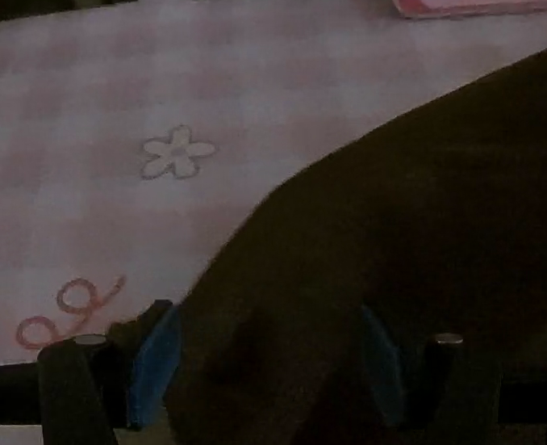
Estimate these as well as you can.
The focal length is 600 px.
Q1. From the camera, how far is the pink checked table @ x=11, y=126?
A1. 31.7 centimetres

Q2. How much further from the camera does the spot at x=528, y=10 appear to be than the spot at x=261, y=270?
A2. 15.2 centimetres

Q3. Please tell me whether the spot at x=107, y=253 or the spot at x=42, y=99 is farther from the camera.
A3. The spot at x=42, y=99

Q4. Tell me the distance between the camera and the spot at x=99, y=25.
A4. 37.5 centimetres

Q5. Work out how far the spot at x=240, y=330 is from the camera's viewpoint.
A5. 19.2 centimetres

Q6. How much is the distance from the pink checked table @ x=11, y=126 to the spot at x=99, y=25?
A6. 10.1 centimetres

